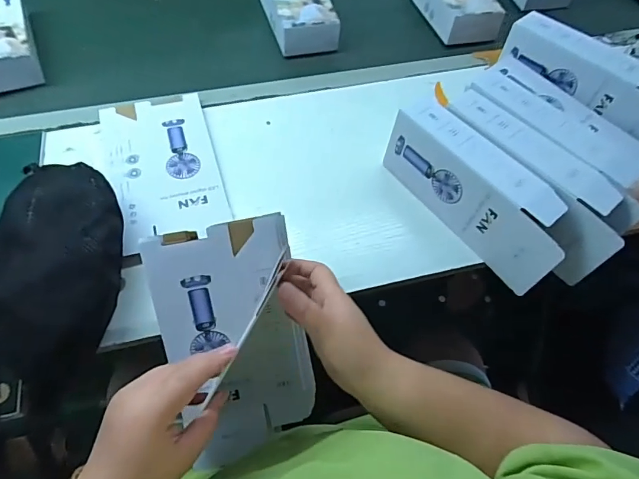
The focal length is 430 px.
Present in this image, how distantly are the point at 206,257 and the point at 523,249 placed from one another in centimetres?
34.9

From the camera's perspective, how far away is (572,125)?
1.750ft

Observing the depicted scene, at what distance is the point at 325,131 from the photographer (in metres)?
0.645

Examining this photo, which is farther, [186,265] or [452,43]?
[452,43]

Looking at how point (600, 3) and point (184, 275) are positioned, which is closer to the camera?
point (184, 275)

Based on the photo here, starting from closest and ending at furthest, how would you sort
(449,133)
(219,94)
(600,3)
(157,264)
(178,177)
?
(157,264) → (449,133) → (178,177) → (219,94) → (600,3)

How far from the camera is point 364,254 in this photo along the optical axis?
1.819 feet

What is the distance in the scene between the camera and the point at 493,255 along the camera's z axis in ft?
1.711

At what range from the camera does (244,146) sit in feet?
2.044

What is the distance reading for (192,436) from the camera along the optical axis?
34.2 cm

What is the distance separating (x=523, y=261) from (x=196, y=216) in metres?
0.400

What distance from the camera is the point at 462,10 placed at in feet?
2.335

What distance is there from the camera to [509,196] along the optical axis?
0.476 metres

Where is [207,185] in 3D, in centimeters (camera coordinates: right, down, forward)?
(-15.0, -7.3, 58.2)

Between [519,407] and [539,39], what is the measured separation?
1.657ft

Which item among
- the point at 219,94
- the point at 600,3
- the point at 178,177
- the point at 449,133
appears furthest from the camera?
the point at 600,3

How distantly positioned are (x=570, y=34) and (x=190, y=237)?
568mm

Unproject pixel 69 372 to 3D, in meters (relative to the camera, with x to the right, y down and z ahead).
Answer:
(-0.275, 0.147, 0.478)

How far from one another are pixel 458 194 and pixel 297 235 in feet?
0.676

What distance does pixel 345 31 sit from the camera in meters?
1.001

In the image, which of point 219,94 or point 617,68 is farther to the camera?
point 219,94

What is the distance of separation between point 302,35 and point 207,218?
0.358m

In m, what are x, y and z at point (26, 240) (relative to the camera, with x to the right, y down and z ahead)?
(-0.315, 0.002, 0.466)
